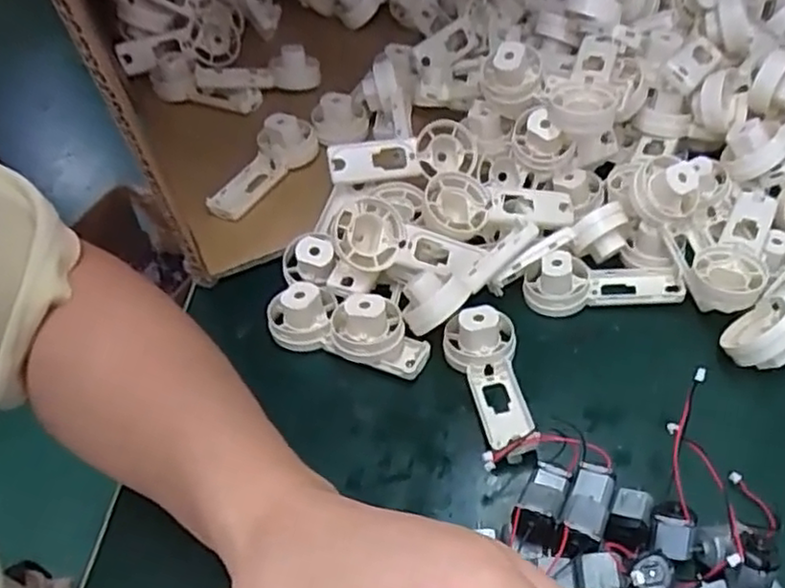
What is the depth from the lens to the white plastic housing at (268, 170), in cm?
45.4
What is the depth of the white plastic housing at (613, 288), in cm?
39.9
